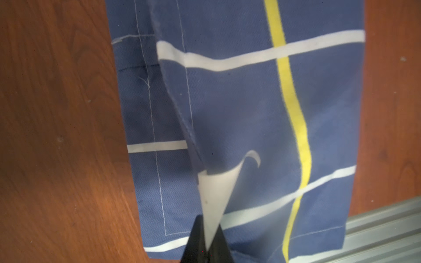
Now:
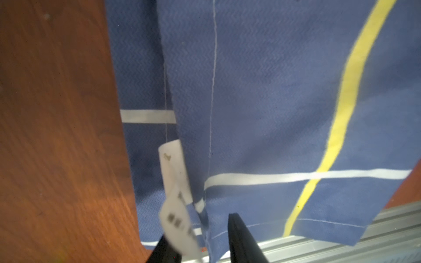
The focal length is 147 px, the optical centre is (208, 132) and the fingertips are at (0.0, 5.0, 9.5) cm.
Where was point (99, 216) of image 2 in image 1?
[112, 226]
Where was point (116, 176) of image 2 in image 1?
[124, 192]
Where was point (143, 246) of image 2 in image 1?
[146, 255]
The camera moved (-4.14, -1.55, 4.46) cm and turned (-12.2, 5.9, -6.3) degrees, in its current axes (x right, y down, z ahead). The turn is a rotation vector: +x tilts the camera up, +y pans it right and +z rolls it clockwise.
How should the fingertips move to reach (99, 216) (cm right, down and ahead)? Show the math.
In image 1: (112, 226)
Lens distortion: small
Without the rotation = (112, 226) rotated by (12.2, -5.9, 6.3) degrees = (92, 181)
Parallax in y = 181 - 216 = -35 px
Pixels from centre = 181 - 132 = 49 px
Depth = (focal length * move down - pixels from centre * move ahead) / parallax = (147 * (-1.55) - 49 * 4.46) / (-35) = (-227.85 - 218.54) / (-35) = -446.39 / (-35) = 12.8 cm
Right of the camera: about -9.5 cm
Down from the camera: about 6.9 cm
From the fingertips = (right, down, depth) - fingertips = (-9.5, 6.9, 12.8) - (0.0, 5.0, 9.5) = (-9.5, 1.9, 3.3) cm
If I closed now, would that point be between the fingertips? no
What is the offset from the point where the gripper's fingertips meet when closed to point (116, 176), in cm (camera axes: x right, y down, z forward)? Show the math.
In image 1: (124, 192)
Lens distortion: small, but non-square pixels can throw off triangulation
Estimated depth: about 10.9 cm
Right of the camera: about -6.8 cm
Down from the camera: about 3.1 cm
From the fingertips = (right, down, depth) - fingertips = (-6.8, 3.1, 10.9) - (0.0, 5.0, 9.5) = (-6.8, -1.9, 1.4) cm
If I closed now, would that point be between the fingertips? no
